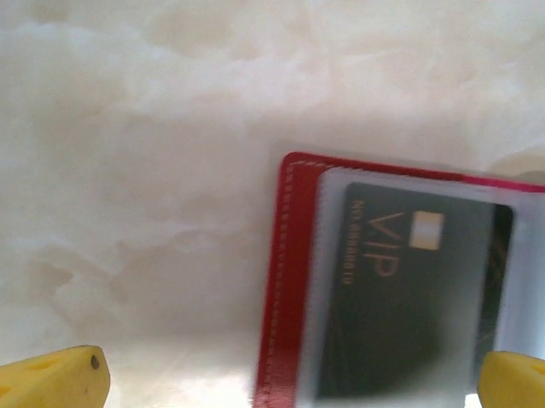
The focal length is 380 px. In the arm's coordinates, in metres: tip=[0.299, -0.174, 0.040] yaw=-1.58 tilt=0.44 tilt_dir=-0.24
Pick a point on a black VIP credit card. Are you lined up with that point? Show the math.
Black VIP credit card: pixel (420, 265)
Going straight down, the gripper lands at: (284, 336)
Error right in the picture ≈ 0.042 m
Error up in the picture ≈ 0.023 m
Picture right, in the arm's axes = (cos(yaw), sin(yaw)) = (cos(-1.58), sin(-1.58)) = (-0.009, -1.000)
Picture up, in the arm's axes = (-sin(yaw), cos(yaw)) = (1.000, -0.009)
Move = error right × picture right + error up × picture up = 0.042 × (-0.009, -1.000) + 0.023 × (1.000, -0.009) = (0.023, -0.042) m
Goal = tip + move = (0.299, -0.174) + (0.023, -0.042) = (0.322, -0.216) m
Length of the move = √(0.023² + (-0.042)²) = 0.048 m
Lined up (within 0.02 m)? 0.048 ≥ 0.02, so no
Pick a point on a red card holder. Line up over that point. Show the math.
Red card holder: pixel (301, 168)
Going straight down, the gripper lands at: (284, 336)
Error right in the picture ≈ 0.006 m
Error up in the picture ≈ 0.053 m
Picture right, in the arm's axes = (cos(yaw), sin(yaw)) = (cos(-1.58), sin(-1.58)) = (-0.009, -1.000)
Picture up, in the arm's axes = (-sin(yaw), cos(yaw)) = (1.000, -0.009)
Move = error right × picture right + error up × picture up = 0.006 × (-0.009, -1.000) + 0.053 × (1.000, -0.009) = (0.053, -0.006) m
Goal = tip + move = (0.299, -0.174) + (0.053, -0.006) = (0.352, -0.180) m
Length of the move = √(0.053² + (-0.006)²) = 0.053 m
Lined up to begin with (within 0.02 m)? 0.053 ≥ 0.02, so no
